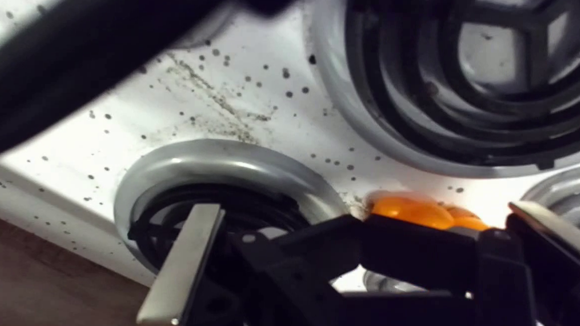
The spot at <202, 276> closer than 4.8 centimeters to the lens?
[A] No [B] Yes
A
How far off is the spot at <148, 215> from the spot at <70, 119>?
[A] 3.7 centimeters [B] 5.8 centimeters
B
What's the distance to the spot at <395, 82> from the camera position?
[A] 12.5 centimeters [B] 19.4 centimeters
A
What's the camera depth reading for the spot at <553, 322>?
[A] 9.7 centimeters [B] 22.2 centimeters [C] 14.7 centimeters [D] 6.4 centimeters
A
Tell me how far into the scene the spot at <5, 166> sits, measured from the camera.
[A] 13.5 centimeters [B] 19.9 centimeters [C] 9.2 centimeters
B
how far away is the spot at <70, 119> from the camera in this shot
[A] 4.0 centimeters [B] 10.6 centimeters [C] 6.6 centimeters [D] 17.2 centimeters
D
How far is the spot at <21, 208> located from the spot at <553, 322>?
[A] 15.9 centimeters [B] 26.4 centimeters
B
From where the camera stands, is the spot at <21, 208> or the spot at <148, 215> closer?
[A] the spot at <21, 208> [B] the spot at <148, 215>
B
